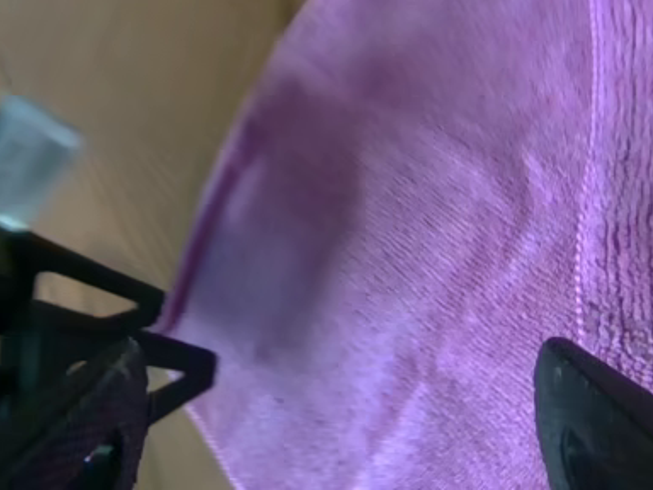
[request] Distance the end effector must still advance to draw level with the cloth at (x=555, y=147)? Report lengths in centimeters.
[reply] Approximately 9.6 centimeters.
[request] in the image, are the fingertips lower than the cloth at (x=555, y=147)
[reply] Yes.
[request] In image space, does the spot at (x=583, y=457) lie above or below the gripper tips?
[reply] Below.
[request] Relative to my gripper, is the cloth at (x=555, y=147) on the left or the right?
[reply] Right.
